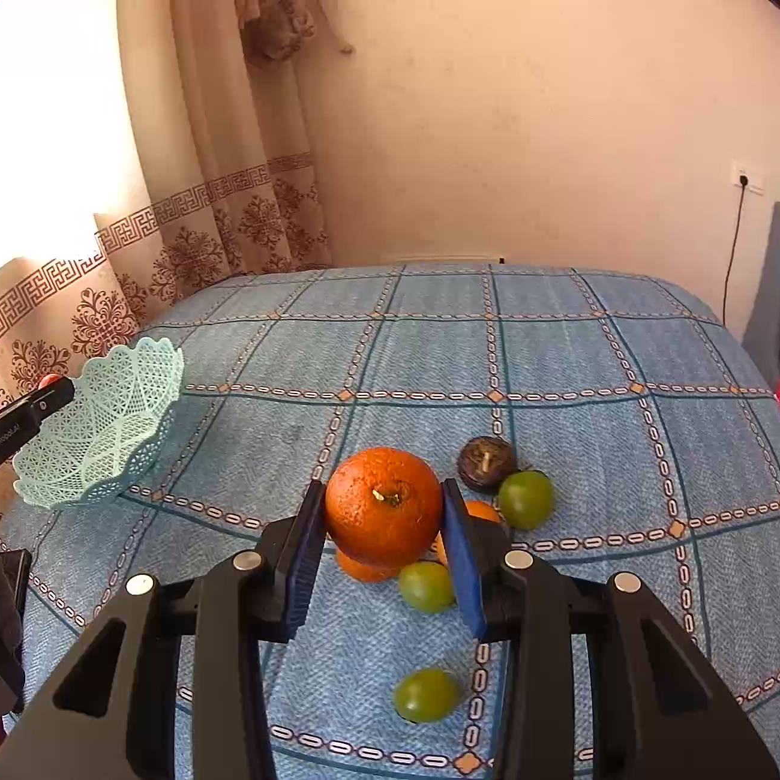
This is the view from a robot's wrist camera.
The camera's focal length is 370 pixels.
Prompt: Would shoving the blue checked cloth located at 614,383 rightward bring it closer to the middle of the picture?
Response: No.

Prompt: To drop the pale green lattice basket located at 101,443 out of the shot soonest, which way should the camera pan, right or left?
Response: Right.

